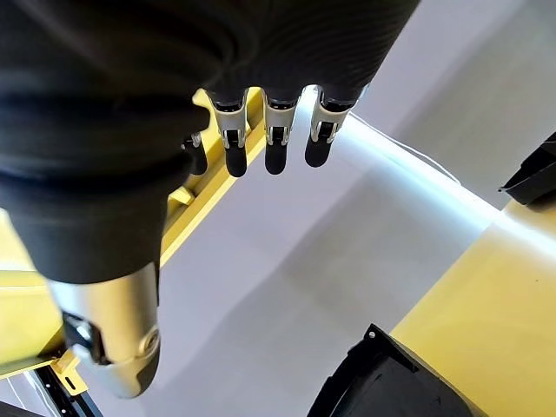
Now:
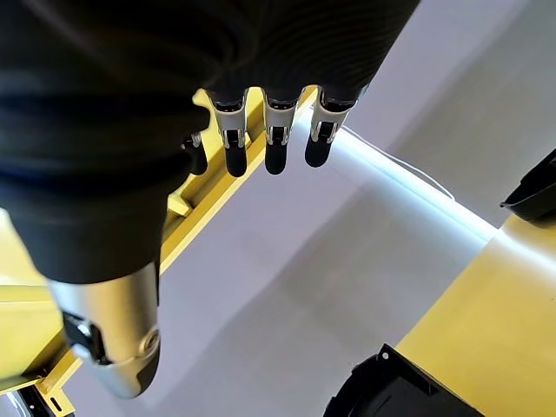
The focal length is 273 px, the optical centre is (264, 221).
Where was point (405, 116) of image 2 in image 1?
[410, 101]
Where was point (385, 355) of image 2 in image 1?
[371, 334]
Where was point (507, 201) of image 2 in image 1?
[505, 186]
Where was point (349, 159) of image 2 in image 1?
[354, 146]
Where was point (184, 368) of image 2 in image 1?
[192, 351]
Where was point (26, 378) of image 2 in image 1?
[41, 359]
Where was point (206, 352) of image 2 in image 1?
[212, 336]
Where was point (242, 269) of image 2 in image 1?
[247, 256]
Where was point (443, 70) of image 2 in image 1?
[451, 52]
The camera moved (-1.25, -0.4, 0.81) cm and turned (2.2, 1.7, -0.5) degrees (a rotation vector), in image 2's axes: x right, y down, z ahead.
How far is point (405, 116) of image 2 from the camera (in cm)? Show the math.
In image 1: (410, 101)
Lens distortion: small
With the camera's turn undone = (410, 101) rotated by (-2.2, -1.7, 0.5) degrees = (399, 116)
Disparity in x = 399 − 405 = -6 px, too small to triangulate
Estimated depth ≈ 74.6 cm
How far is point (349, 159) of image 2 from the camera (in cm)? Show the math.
In image 1: (354, 146)
Lens distortion: small
With the camera's turn undone = (354, 146) rotated by (-2.2, -1.7, 0.5) degrees = (345, 159)
Disparity in x = 345 − 349 = -4 px, too small to triangulate
Estimated depth ≈ 75.0 cm
